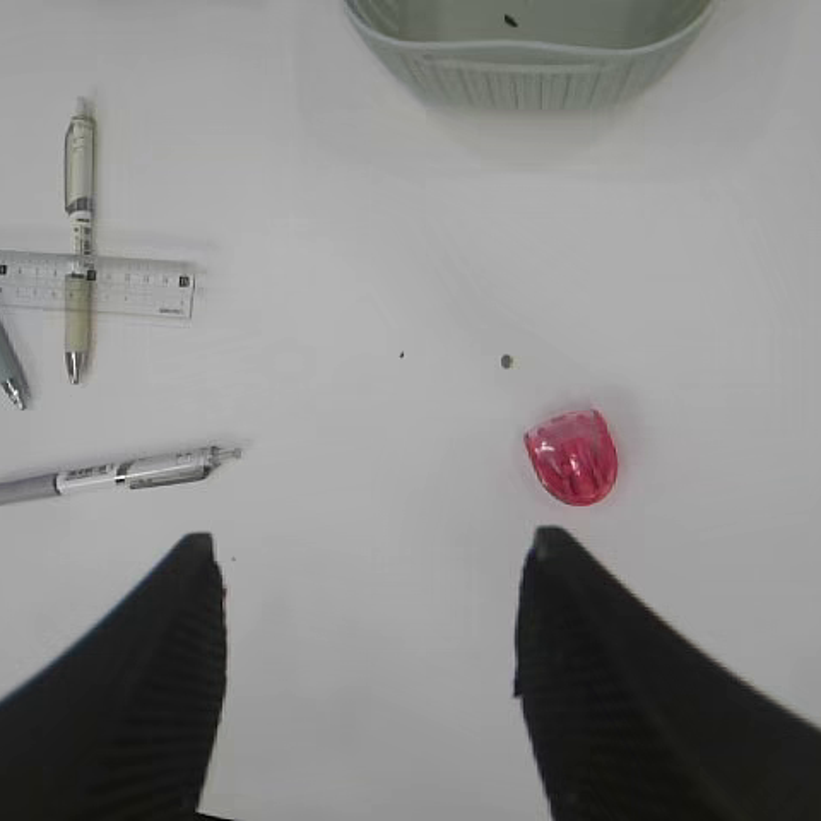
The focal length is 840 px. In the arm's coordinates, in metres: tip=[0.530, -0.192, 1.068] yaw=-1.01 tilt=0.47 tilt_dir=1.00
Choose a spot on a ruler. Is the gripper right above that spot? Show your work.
Ruler: pixel (156, 289)
Going straight down, the gripper lands at: (480, 427)
Error right in the picture: about -0.163 m
Error up in the picture: about 0.069 m
Picture right, in the arm's axes = (cos(yaw), sin(yaw)) = (cos(-1.01), sin(-1.01)) = (0.532, -0.847)
Picture up, in the arm's axes = (-sin(yaw), cos(yaw)) = (0.847, 0.532)
Move = error right * picture right + error up * picture up = -0.163 * (0.532, -0.847) + 0.069 * (0.847, 0.532) = (-0.028, 0.175) m
Goal = tip + move = (0.530, -0.192) + (-0.028, 0.175) = (0.502, -0.017) m
Length of the move = sqrt((-0.028)^2 + 0.175^2) = 0.177 m
Lined up (within 0.02 m)? 0.177 >= 0.02, so no
